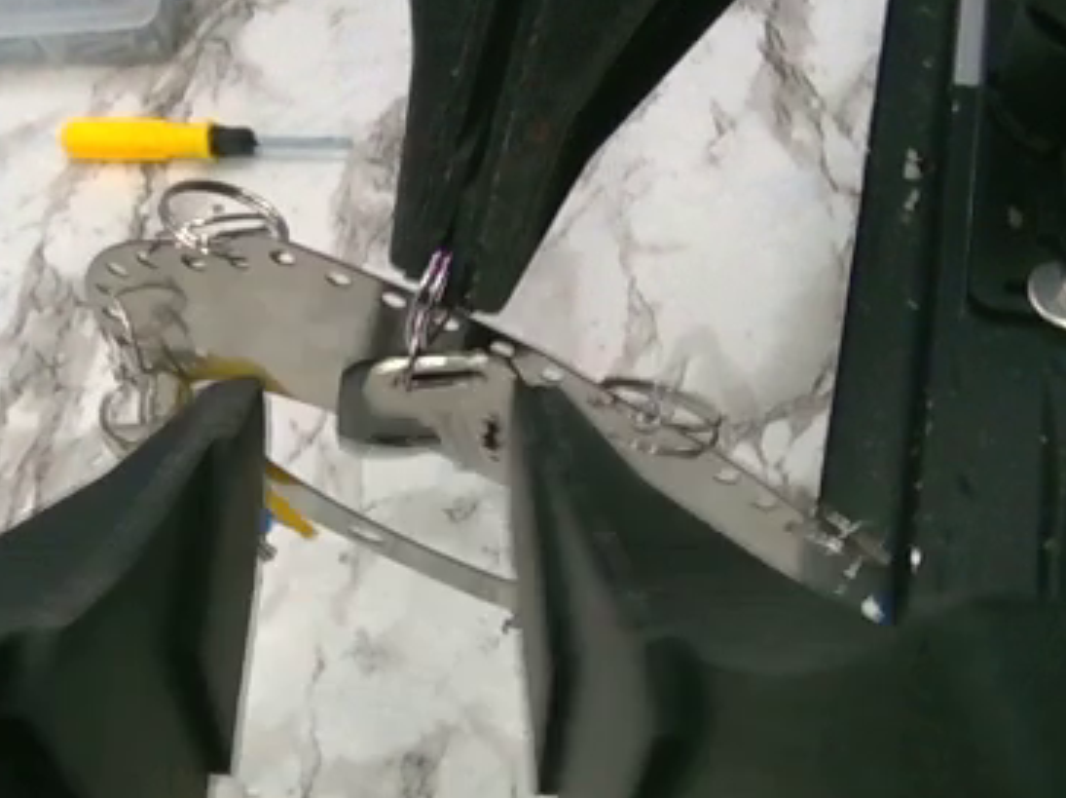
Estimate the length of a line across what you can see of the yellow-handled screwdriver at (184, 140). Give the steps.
Actual span ≈ 13.9 cm
Edges: (62, 140), (349, 140)
Span in the image = 349 - 62 = 287 px
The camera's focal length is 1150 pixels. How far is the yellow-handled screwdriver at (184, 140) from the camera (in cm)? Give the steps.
Depth = focal length × actual span / span in the image = 1150 × 13.9 / 287 = 55.7 cm
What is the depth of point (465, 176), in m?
0.16
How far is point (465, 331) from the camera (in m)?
0.17
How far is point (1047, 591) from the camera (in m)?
0.37
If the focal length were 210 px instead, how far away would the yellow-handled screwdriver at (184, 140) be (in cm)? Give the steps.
Depth = focal length × actual span / span in the image = 210 × 13.9 / 287 = 10.2 cm
